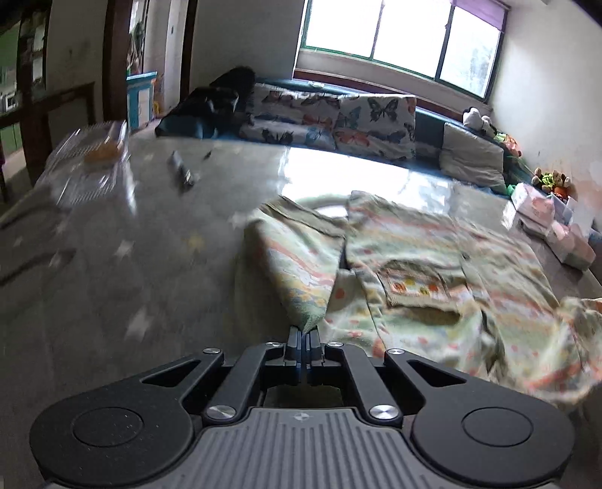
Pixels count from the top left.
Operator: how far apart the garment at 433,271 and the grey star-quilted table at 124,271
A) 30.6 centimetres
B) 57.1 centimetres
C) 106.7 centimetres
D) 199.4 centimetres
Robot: A
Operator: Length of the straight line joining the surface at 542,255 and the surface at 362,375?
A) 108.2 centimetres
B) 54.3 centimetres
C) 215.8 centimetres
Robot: B
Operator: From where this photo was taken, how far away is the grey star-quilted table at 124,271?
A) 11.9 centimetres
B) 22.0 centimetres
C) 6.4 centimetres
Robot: B
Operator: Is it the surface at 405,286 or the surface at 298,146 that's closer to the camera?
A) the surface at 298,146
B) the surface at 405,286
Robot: B
